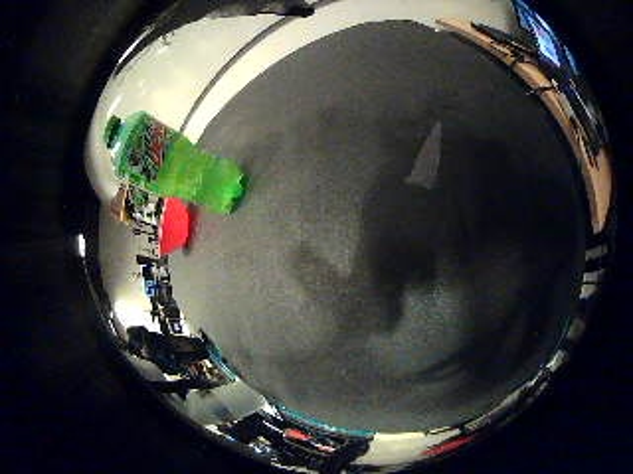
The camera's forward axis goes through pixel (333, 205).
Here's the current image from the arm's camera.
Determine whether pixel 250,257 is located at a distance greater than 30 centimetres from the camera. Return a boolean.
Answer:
False
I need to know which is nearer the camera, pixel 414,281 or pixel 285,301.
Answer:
I'd say pixel 414,281.
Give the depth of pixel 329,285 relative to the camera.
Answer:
Maybe 10.3 centimetres.
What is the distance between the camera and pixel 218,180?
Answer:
Somewhere near 14.0 centimetres.
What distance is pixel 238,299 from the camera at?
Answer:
About 12.9 centimetres.
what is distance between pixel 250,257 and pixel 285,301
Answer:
Roughly 6.5 centimetres.
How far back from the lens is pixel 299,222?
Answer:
Looks like 13.1 centimetres.
